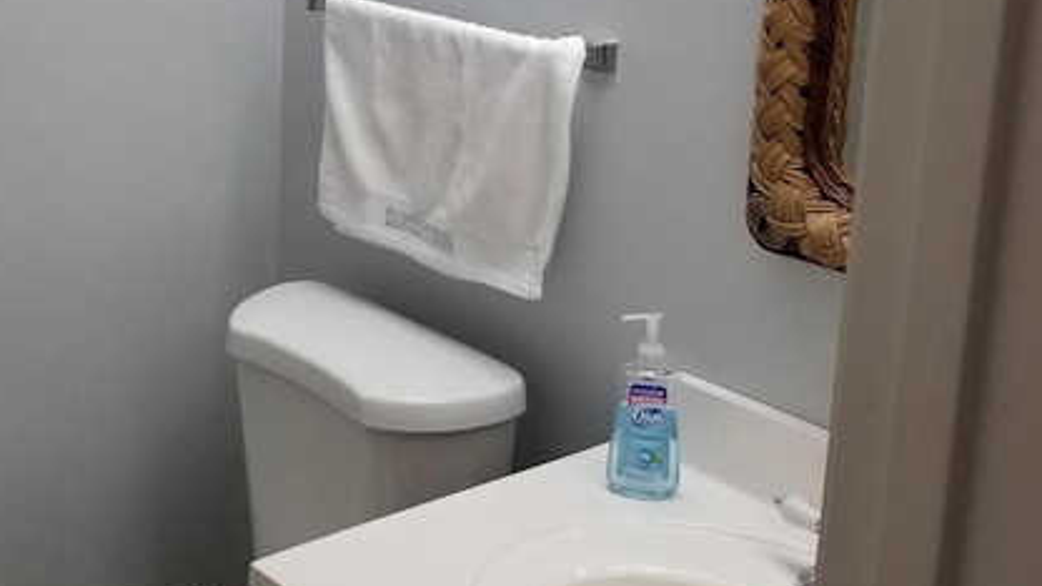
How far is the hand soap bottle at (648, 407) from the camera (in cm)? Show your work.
Endpoints: (644, 312), (643, 500)
Physical size ≈ 20.5 cm
Size in the image = sqrt((644 - 643)^2 + (500 - 312)^2) = 188 px
Focal length ≈ 1690 px
Distance = focal length * physical size / size in the image = 1690 * 20.5 / 188 = 184.3 cm
